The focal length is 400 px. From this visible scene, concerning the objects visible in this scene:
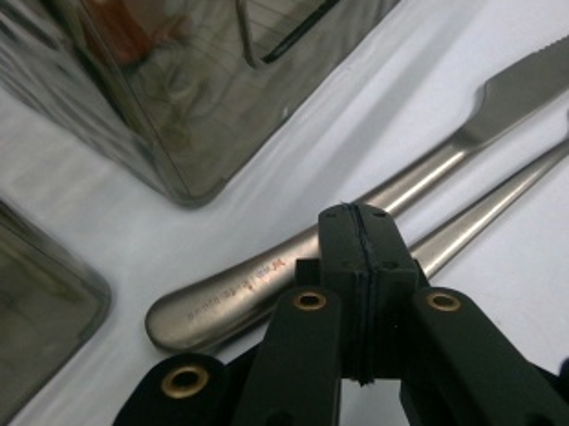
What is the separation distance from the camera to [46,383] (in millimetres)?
107

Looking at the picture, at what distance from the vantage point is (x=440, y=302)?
0.068 m

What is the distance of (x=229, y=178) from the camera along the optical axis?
0.428 ft

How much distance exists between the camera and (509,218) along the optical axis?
0.392 ft

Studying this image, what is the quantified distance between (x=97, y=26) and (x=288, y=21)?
2.19 inches

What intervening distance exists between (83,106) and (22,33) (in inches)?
0.80

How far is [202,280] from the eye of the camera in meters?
0.114

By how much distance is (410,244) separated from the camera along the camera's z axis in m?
0.118

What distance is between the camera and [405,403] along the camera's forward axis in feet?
0.246

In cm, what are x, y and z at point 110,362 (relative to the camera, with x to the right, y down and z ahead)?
(-4.6, 4.0, 10.9)

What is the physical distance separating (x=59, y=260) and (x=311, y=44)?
9.5 cm

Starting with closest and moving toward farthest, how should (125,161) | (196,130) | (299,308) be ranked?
(299,308) → (196,130) → (125,161)

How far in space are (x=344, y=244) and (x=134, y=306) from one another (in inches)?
2.65

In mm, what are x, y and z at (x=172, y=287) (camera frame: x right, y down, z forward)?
(-32, 22, 117)

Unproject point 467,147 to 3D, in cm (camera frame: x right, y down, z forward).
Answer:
(6.2, -2.2, 12.9)

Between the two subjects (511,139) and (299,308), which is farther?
(511,139)

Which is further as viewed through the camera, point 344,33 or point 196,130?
point 344,33

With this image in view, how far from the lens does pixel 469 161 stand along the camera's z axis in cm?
13.0

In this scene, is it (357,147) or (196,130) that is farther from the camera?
(357,147)

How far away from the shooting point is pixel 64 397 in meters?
0.105

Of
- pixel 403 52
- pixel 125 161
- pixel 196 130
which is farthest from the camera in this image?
pixel 403 52

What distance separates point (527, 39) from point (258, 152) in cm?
12.2

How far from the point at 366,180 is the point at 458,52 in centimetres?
7.3
